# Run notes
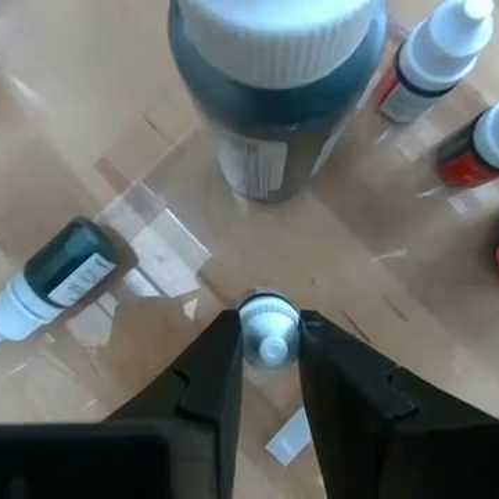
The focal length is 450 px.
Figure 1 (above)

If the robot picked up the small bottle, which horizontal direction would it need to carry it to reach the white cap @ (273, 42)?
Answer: Right
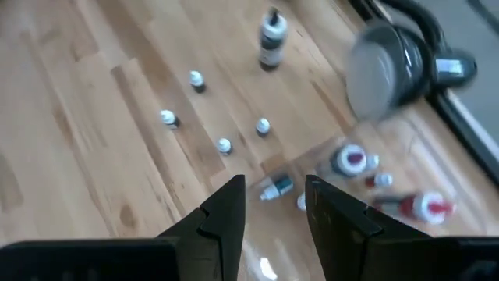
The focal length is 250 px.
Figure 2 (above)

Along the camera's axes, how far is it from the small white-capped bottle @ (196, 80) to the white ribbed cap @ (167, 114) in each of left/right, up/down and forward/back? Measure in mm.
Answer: 37 millimetres left, 49 millimetres down, 14 millimetres back
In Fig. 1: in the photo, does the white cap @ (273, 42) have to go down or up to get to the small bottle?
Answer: Down
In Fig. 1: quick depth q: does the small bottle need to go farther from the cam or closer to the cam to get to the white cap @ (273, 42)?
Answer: Closer
